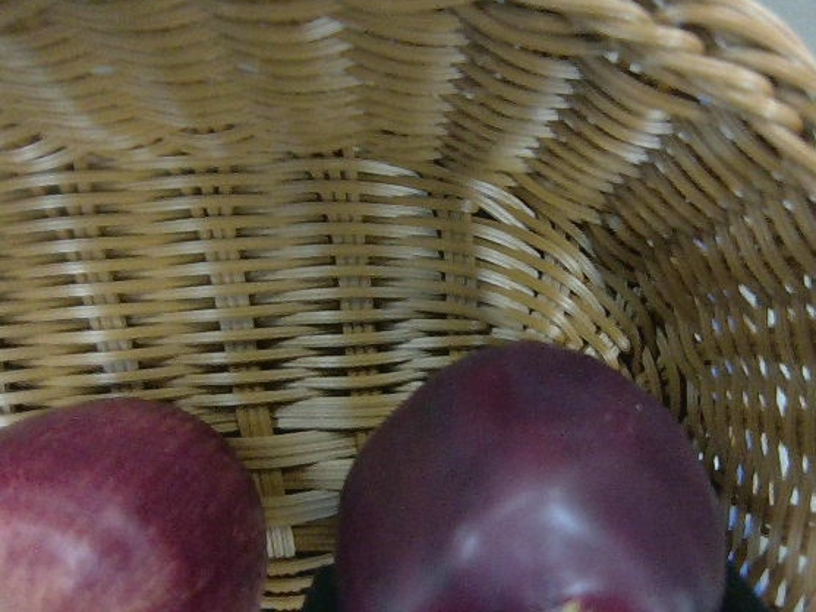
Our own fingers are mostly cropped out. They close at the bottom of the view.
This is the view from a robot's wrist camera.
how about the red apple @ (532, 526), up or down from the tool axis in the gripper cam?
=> Up
